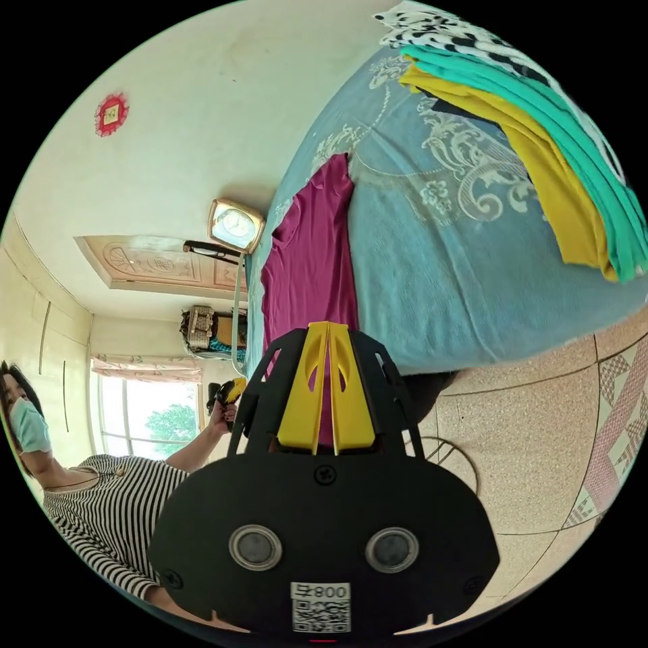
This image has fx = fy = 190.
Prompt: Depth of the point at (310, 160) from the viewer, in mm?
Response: Roughly 541 millimeters.

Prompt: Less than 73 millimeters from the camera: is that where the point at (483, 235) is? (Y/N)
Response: N.

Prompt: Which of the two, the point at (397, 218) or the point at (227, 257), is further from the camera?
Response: The point at (227, 257).

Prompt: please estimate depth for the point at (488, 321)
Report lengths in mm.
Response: Roughly 133 millimeters.

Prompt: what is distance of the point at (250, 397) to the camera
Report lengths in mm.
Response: Roughly 73 millimeters.

